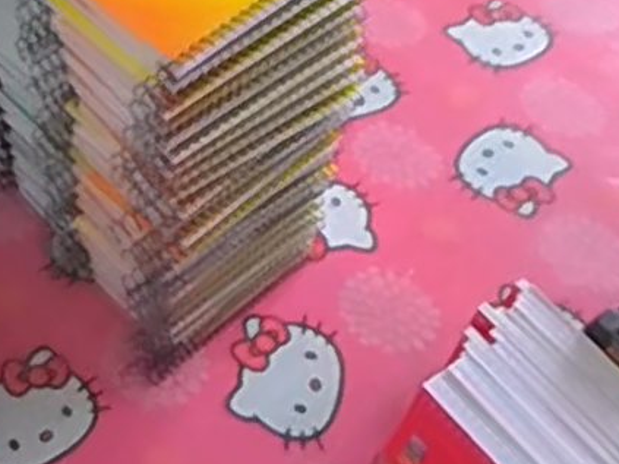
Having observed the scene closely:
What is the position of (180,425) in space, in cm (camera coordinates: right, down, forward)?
(-8.1, 12.1, 61.9)

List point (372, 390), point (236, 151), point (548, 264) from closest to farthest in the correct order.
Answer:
point (236, 151)
point (372, 390)
point (548, 264)

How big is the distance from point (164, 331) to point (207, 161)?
0.468 ft

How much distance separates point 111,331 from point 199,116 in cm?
24.3

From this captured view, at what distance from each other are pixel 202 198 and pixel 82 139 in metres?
0.080

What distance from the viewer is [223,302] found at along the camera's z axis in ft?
2.064

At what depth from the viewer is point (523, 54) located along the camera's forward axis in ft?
2.828

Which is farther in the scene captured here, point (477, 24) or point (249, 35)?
point (477, 24)

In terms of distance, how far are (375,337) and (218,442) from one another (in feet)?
0.430

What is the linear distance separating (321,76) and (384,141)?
27.1cm

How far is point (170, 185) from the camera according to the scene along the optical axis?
479 millimetres

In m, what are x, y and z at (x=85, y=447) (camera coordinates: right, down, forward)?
(-0.138, 0.133, 0.602)

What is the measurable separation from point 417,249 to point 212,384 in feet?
0.604

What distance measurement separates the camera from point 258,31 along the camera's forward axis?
0.450 metres

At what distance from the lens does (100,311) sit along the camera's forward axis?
2.168 ft

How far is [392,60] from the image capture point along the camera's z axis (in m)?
0.834

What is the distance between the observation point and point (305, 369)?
657 mm

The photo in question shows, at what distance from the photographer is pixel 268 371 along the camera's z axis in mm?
653

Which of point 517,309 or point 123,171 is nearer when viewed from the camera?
point 123,171

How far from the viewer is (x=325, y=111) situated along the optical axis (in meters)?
0.542

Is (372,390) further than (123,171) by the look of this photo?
Yes

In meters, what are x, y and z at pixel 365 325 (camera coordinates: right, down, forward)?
(0.035, 0.062, 0.683)

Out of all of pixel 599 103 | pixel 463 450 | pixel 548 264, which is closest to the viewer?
pixel 463 450
